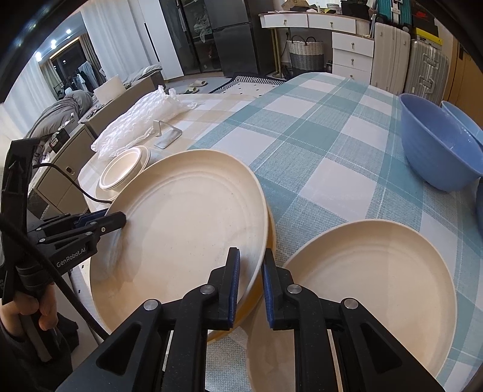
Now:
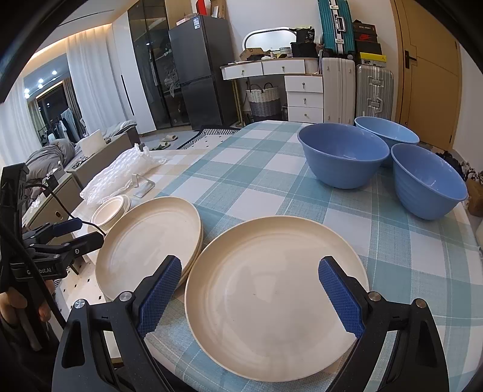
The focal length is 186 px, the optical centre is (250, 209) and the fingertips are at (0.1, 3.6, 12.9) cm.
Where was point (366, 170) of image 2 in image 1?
[468, 179]
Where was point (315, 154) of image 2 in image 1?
[430, 140]
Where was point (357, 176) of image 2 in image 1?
[457, 181]
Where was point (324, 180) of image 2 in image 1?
[420, 171]
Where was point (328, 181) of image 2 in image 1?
[424, 174]
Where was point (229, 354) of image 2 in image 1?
out of view
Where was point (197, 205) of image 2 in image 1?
[253, 172]
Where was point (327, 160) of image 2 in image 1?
[441, 153]
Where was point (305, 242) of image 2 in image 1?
[409, 264]
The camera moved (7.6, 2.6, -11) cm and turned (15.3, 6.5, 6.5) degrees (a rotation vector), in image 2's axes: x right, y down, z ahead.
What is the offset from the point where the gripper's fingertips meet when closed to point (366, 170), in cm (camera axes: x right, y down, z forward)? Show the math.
Match in image 1: (468, 179)
Lens distortion: too large to triangulate
Depth ≈ 24.6 cm
Right of the camera ≈ 18.1 cm
Down from the camera ≈ -6.1 cm
From the fingertips = (right, down, depth) − fingertips = (18.1, -6.1, 24.6) − (0.1, 3.6, 12.9) = (18.0, -9.7, 11.7) cm
Would closing now pinch that exact spot? no
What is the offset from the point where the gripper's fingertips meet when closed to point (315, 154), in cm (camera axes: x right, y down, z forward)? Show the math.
Match in image 1: (430, 140)
Lens distortion: too large to triangulate
Depth ≈ 26.6 cm
Right of the camera ≈ 10.0 cm
Down from the camera ≈ -8.5 cm
From the fingertips = (right, down, depth) − fingertips = (10.0, -8.5, 26.6) − (0.1, 3.6, 12.9) = (9.9, -12.1, 13.7) cm
Would closing now pinch that exact spot? no
